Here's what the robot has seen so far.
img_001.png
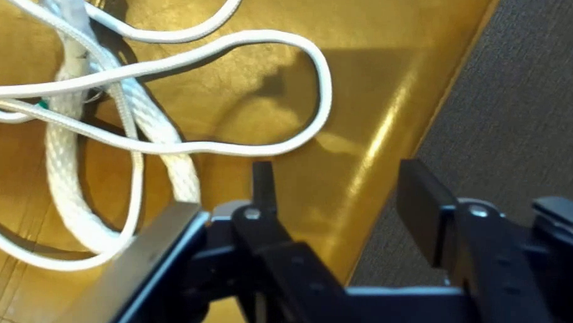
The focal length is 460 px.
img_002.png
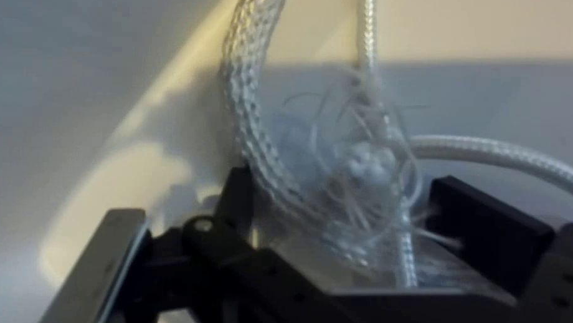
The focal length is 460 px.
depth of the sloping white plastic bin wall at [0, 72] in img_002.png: 0.110 meters.
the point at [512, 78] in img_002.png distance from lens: 0.160 meters.
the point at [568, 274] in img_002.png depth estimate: 0.095 meters.
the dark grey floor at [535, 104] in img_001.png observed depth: 1.177 meters.
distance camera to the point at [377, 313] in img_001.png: 0.093 meters.
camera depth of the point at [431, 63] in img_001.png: 0.292 meters.
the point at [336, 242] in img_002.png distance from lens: 0.152 meters.
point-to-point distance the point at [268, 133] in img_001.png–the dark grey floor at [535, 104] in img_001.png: 1.101 meters.
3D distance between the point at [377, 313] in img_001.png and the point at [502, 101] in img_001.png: 1.202 meters.
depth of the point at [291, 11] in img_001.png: 0.270 meters.
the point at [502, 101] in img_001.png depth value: 1.163 meters.
